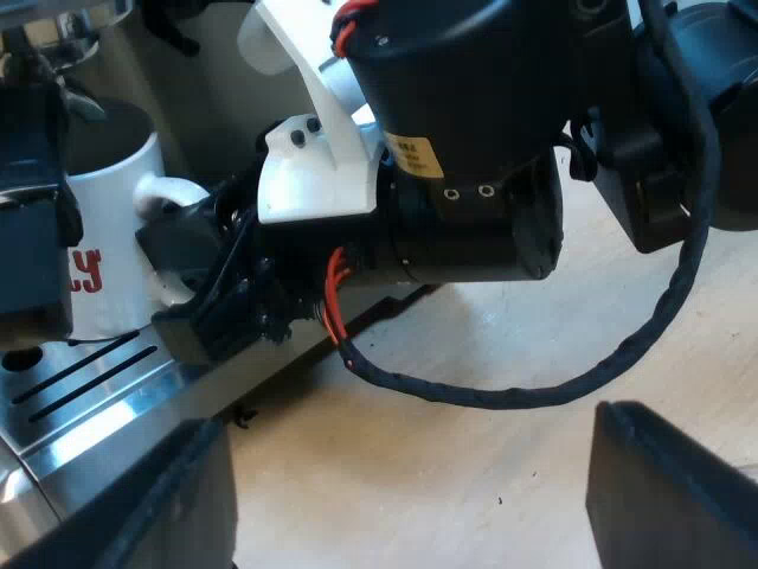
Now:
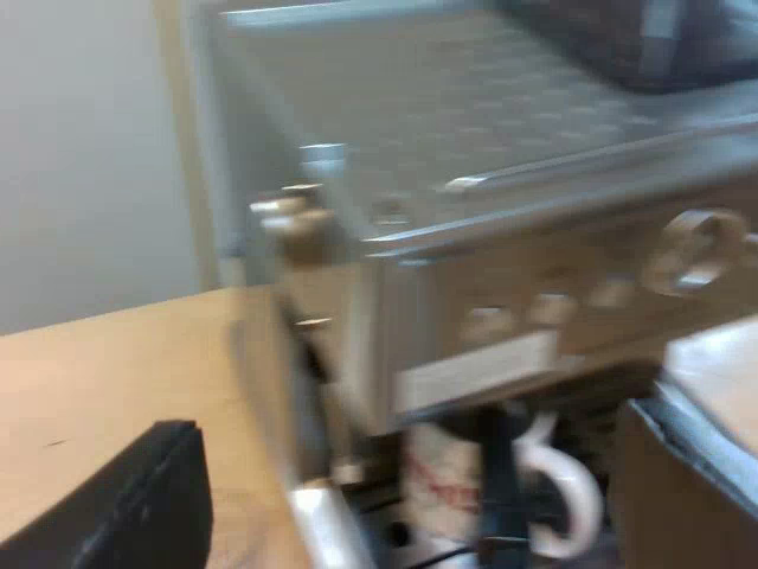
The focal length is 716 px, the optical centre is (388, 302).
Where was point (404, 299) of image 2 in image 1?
out of view
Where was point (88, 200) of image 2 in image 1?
out of view
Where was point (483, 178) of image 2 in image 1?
out of view
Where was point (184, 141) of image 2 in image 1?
out of view
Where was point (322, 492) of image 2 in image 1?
out of view
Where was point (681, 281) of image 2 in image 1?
out of view
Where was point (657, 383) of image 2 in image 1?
hidden
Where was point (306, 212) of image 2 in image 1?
out of view
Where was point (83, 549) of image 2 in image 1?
on the gripper
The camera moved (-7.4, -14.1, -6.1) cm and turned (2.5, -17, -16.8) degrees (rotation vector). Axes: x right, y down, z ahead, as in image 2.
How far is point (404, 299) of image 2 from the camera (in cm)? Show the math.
Match in image 1: out of view, so can't triangulate
Depth by eye ≈ 25.1 cm
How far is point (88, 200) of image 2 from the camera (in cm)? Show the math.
Match in image 1: out of view, so can't triangulate
Depth by eye ≈ 84.1 cm
